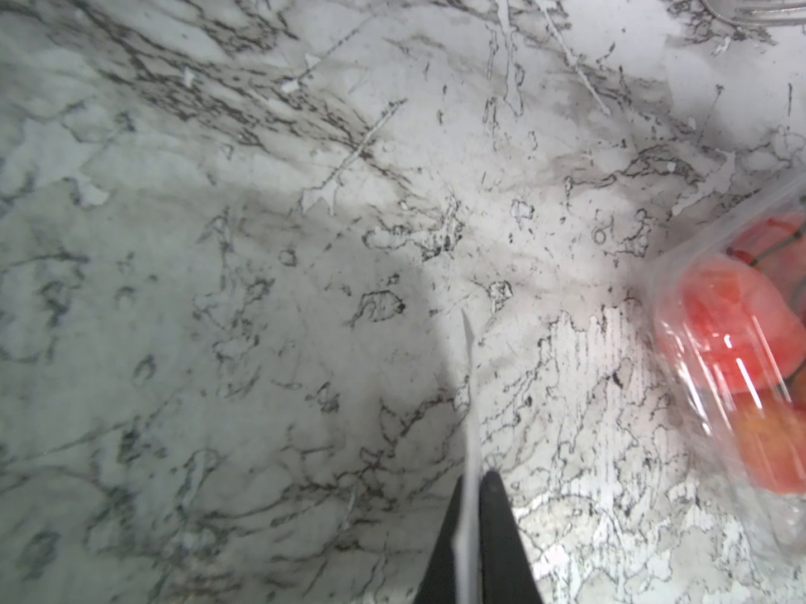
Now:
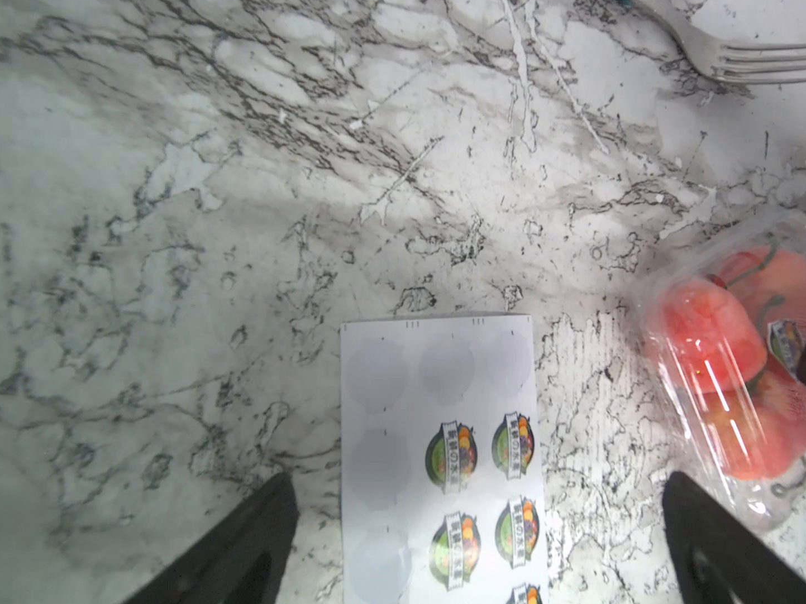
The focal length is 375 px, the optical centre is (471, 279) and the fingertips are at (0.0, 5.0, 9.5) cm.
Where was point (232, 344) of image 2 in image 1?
[135, 381]
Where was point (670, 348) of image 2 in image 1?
[692, 344]
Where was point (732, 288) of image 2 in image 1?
[763, 266]
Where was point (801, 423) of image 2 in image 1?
out of view
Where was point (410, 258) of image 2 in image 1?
[370, 254]
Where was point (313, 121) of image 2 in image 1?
[231, 83]
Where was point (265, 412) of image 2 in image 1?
[186, 464]
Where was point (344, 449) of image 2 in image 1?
[295, 500]
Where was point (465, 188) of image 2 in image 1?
[436, 164]
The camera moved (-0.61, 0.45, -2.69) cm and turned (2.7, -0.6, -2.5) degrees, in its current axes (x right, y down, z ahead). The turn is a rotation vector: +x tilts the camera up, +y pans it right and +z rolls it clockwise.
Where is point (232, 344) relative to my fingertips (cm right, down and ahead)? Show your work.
Match in image 1: (135, 381)
Lens distortion: small
Corrected for the turn = (135, 381) rotated by (-2.7, 0.6, 2.5) degrees = (133, 384)
Parallax in x = 133 − 232 = -99 px
Pixels from centre = 133 − 471 = -338 px
Depth = (focal length × move right − pixels from centre × move ahead) ÷ parallax = (375 × (-0.61) − (-338) × (-2.69)) ÷ (-99) = (-228.75 − 909.22) ÷ (-99) = -1137.97 ÷ (-99) = 11.5 cm
Right of the camera = (x − centre x) × depth ÷ focal length = (232 − 471) × 11.5 ÷ 375 = -7.3 cm
Down from the camera = (y − centre y) × depth ÷ focal length = (344 − 279) × 11.5 ÷ 375 = 2.0 cm
From the fingertips = (right, down, depth) − fingertips = (-7.3, 2.0, 11.5) − (0.0, 5.0, 9.5) = (-7.3, -3.0, 2.0) cm
Between the fingers? no
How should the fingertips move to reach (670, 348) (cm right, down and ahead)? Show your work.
Match in image 1: (692, 344)
Lens distortion: small
Corrected for the turn = (692, 344) rotated by (-2.7, 0.6, 2.5) degrees = (696, 373)
Parallax in x = 696 − 670 = 26 px
Pixels from centre = 696 − 471 = 225 px
Depth = (focal length × move right − pixels from centre × move ahead) ÷ parallax = (375 × (-0.61) − 225 × (-2.69)) ÷ 26 = (-228.75 − (-605.25)) ÷ 26 = 376.5 ÷ 26 = 14.5 cm
Right of the camera ≈ 7.7 cm
Down from the camera ≈ 2.5 cm
From the fingertips = (right, down, depth) − fingertips = (7.7, 2.5, 14.5) − (0.0, 5.0, 9.5) = (7.7, -2.5, 5.0) cm
Between the fingers? no
